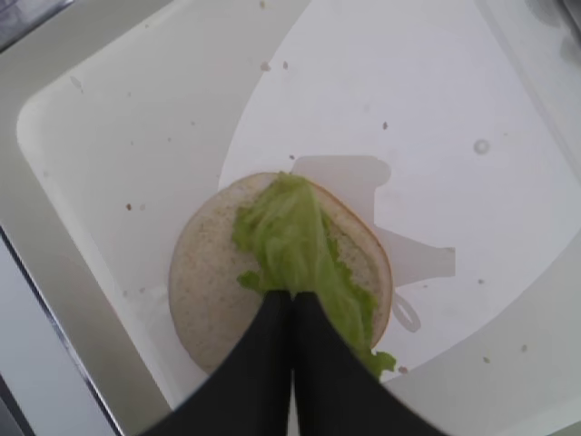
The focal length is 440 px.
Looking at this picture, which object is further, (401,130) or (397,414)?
(401,130)

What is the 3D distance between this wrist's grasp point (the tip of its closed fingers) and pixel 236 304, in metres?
0.06

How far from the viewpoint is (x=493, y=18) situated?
175mm

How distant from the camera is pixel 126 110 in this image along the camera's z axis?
0.637ft

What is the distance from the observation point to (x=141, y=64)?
0.19 m

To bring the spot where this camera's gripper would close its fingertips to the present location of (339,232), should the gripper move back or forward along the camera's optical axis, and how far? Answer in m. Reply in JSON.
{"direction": "forward", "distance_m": 0.051}

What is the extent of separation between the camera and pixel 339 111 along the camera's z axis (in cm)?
18.4

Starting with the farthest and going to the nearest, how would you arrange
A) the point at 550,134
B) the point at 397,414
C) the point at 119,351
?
the point at 119,351
the point at 550,134
the point at 397,414

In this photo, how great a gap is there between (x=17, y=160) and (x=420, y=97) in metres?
0.18

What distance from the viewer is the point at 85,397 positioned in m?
0.21

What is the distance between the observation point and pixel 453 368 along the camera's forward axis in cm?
18.6

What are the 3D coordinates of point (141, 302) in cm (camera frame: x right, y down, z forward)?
(-6.8, 4.4, 20.0)

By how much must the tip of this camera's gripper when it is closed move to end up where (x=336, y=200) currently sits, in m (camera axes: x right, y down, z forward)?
(0.018, -0.027, 0.055)

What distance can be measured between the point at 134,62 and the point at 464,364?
189 millimetres

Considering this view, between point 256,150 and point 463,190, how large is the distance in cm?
8.7

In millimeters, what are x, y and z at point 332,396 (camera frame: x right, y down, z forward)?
(6, 31, 71)

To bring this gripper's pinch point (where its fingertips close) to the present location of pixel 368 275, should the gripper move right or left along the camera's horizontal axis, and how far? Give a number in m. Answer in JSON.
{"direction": "right", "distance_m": 0.030}

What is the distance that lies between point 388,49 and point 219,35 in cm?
7.0

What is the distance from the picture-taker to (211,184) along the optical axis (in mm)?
192

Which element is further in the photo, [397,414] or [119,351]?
[119,351]

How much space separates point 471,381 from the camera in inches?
7.29

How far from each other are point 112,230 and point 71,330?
44 mm

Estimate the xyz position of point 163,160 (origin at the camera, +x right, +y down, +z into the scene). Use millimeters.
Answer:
(-56, -19, 194)

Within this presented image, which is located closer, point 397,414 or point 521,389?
point 397,414

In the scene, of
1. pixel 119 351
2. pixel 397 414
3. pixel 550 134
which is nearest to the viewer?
pixel 397 414

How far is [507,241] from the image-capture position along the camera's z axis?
17.9 centimetres

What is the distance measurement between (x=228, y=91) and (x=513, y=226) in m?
0.13
